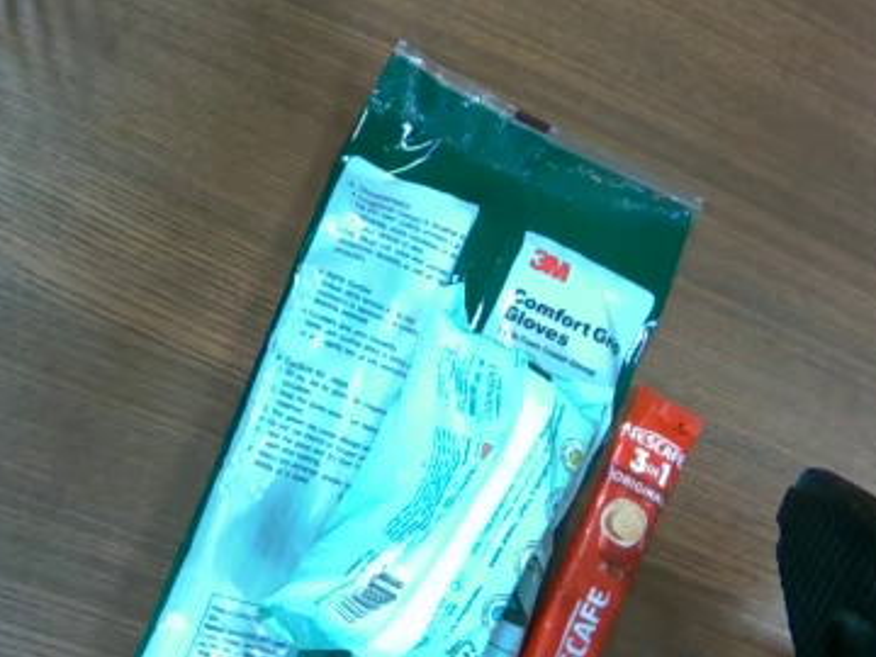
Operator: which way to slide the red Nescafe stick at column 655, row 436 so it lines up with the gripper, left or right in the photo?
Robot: Left.
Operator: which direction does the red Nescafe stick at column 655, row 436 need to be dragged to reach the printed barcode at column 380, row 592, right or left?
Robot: Left.
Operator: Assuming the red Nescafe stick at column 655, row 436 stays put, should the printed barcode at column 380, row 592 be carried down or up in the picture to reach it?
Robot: Up.
